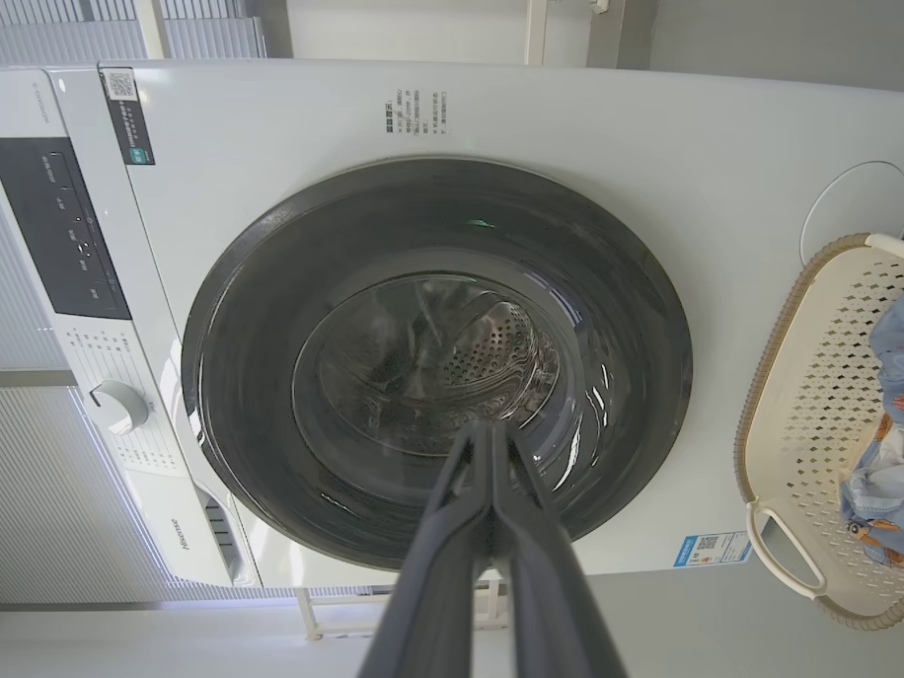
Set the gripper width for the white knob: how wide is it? Approximately 4.9 centimetres
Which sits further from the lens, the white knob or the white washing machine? The white knob
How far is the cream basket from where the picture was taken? Approximately 47.6 centimetres
